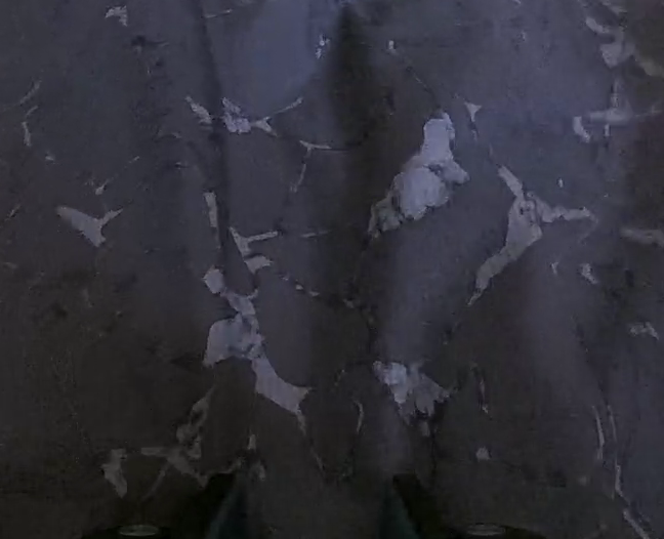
How far back from the lens is pixel 204,267? Roughly is fine. Tell me briefly.
Answer: Close to 16 cm.
Tell me if pixel 319,248 is nearer to the camera than 10 cm.
Answer: no
Does pixel 510,261 fall at a range of less than 10 cm from the camera?
Answer: no
Tell me how far into the scene pixel 149,316 sits, measured from the camera. Roughly is fine. Tell me briefly.
Answer: Around 15 cm.
